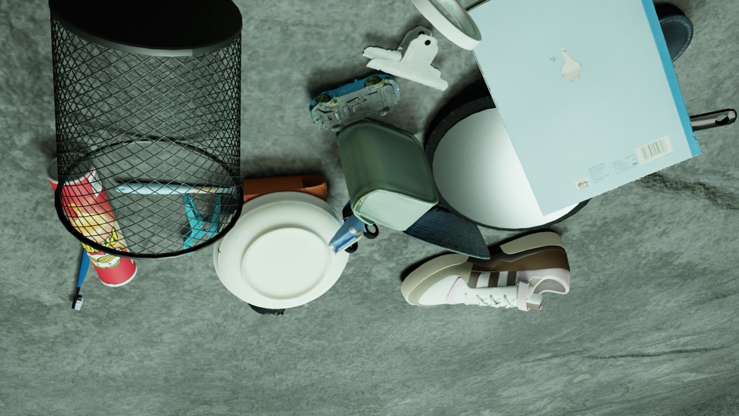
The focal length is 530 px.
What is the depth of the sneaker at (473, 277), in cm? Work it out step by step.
Opposite edges: (405, 300), (568, 260)
Real size across the line of sight ≈ 29.0 cm
Size in the image = √((568 - 405)² + (300 - 260)²) = 168 px
Depth = focal length × real size / size in the image = 530 × 29.0 / 168 = 91.5 cm
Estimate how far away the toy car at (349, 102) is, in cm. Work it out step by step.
Opposite edges: (311, 117), (398, 86)
Real size across the line of sight ≈ 10.7 cm
Size in the image = √((398 - 311)² + (117 - 86)²) = 92 px
Depth = focal length × real size / size in the image = 530 × 10.7 / 92 = 61.6 cm
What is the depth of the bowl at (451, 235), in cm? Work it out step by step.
Opposite edges: (408, 227), (490, 258)
Real size across the line of sight ≈ 13.0 cm
Size in the image = √((490 - 408)² + (258 - 227)²) = 88 px
Depth = focal length × real size / size in the image = 530 × 13.0 / 88 = 78.3 cm
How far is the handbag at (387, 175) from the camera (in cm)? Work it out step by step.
Opposite edges: (387, 124), (387, 227)
Real size across the line of sight ≈ 12.5 cm
Size in the image = 227 - 124 = 103 px
Depth = focal length × real size / size in the image = 530 × 12.5 / 103 = 64.3 cm
